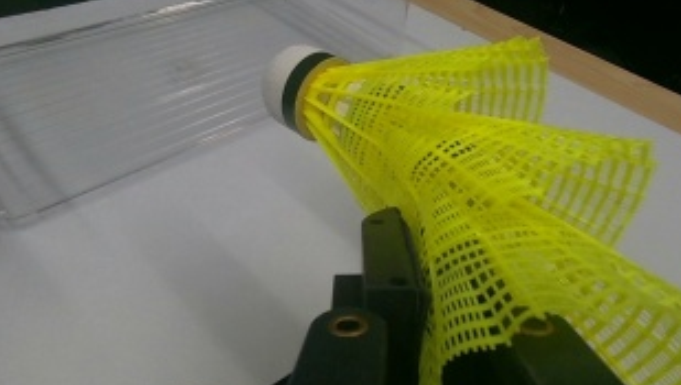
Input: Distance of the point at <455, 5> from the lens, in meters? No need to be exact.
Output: It's 0.47 meters away.
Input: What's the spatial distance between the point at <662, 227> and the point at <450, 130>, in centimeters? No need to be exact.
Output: About 20 centimeters, straight-line.
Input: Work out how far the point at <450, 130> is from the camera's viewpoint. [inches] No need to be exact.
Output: It's about 4 inches away.
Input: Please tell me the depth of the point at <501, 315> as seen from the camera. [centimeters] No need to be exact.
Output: I'd say 7 centimeters.
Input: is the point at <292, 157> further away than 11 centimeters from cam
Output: yes
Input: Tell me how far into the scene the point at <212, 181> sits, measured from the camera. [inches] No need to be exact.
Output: I'd estimate 10 inches.
